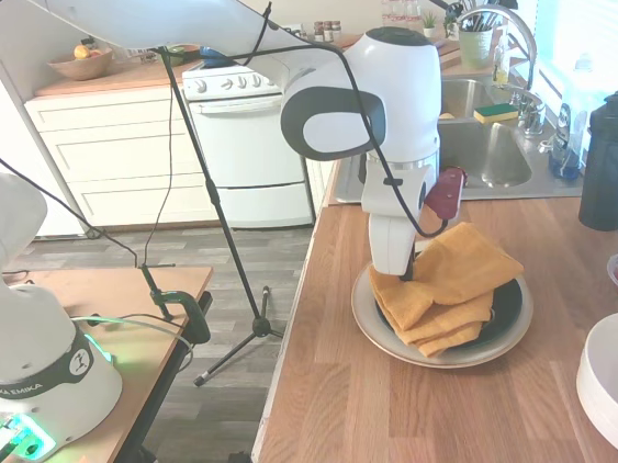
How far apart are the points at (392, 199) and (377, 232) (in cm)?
4.3
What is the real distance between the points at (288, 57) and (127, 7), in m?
0.19
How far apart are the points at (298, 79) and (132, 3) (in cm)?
16.1
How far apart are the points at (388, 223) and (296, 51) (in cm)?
23.5
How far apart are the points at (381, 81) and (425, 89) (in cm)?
4.6
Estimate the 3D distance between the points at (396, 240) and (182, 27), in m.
0.31
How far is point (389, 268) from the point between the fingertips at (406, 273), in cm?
14.6
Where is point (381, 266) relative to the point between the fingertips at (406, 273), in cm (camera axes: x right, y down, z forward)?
-4.7, -3.3, -13.5
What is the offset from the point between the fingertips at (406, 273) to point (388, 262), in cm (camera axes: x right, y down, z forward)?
-4.0, -3.7, -14.2
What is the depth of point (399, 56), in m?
0.41
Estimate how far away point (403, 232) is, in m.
0.47
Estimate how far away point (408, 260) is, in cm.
59.4
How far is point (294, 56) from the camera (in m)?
0.51
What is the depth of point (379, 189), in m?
0.47
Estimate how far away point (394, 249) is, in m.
0.48
